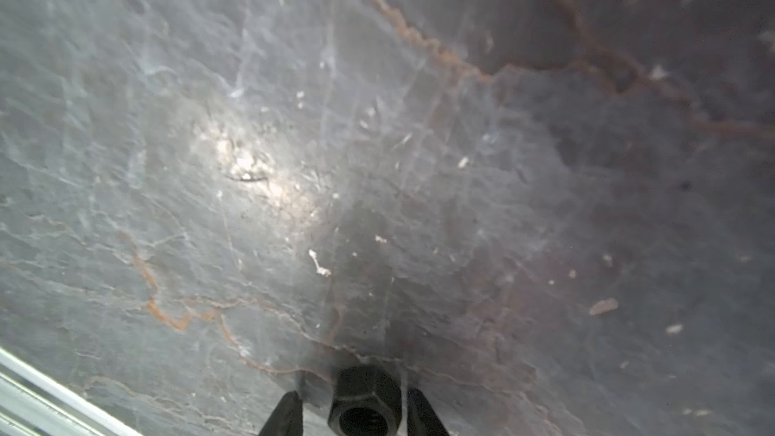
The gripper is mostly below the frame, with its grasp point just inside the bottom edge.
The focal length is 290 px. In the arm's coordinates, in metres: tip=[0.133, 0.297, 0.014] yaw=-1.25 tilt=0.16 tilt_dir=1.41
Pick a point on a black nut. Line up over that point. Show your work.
Black nut: pixel (365, 412)
Spot straight below the gripper: (351, 413)
Offset right in the picture: about 0.005 m
Offset up in the picture: about 0.005 m
Picture right, in the arm's axes = (cos(yaw), sin(yaw)) = (cos(-1.25), sin(-1.25)) = (0.315, -0.949)
Picture up, in the arm's axes = (-sin(yaw), cos(yaw)) = (0.949, 0.315)
Move = offset right * picture right + offset up * picture up = 0.005 * (0.315, -0.949) + 0.005 * (0.949, 0.315) = (0.006, -0.003) m
Goal = tip + move = (0.133, 0.297) + (0.006, -0.003) = (0.139, 0.294) m
Distance to move = sqrt(0.006^2 + (-0.003)^2) = 0.007 m
Lined up already (within 0.02 m)? 0.007 < 0.02, so yes
